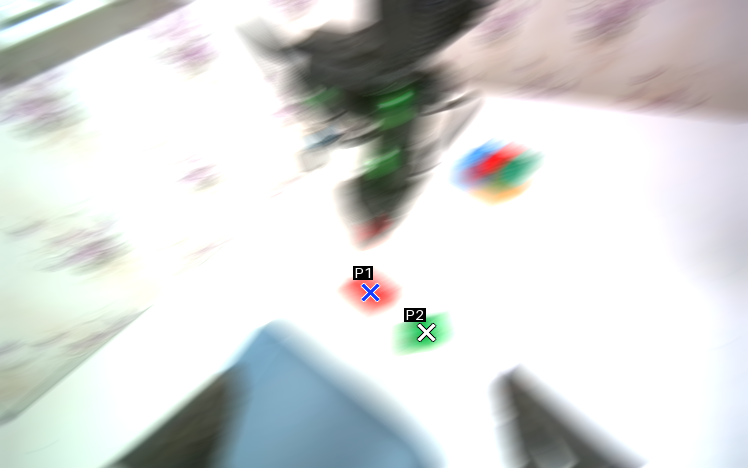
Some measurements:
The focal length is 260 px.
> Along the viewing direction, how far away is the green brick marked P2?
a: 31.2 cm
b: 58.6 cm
a: 31.2 cm
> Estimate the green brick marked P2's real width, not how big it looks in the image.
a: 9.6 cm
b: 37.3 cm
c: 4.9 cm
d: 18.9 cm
c: 4.9 cm
